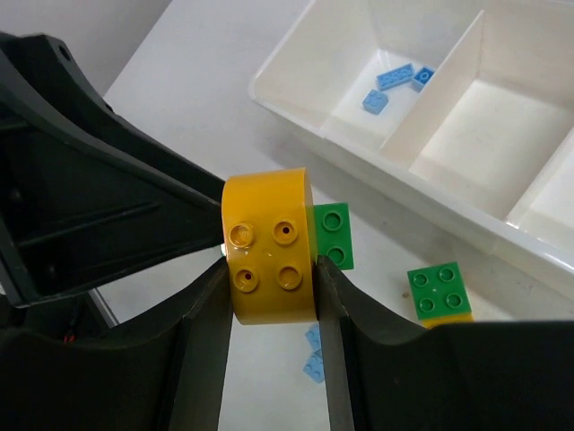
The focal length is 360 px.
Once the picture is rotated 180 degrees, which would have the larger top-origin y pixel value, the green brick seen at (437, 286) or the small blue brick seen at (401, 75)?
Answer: the small blue brick
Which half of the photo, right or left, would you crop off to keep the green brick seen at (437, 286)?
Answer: left
